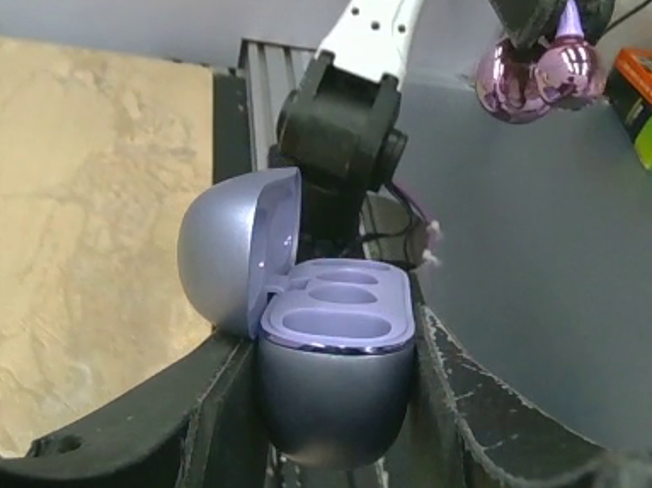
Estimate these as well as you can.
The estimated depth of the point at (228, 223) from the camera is 0.111 m.
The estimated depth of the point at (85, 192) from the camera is 0.536 m.
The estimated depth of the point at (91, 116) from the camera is 0.602 m.
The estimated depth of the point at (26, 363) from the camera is 0.424 m.
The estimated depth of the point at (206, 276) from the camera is 0.111 m.
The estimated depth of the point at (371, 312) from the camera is 0.118 m.
